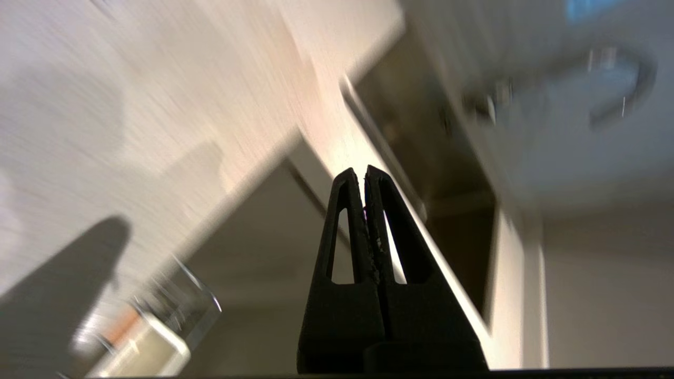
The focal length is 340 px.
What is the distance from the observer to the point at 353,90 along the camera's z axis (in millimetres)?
493
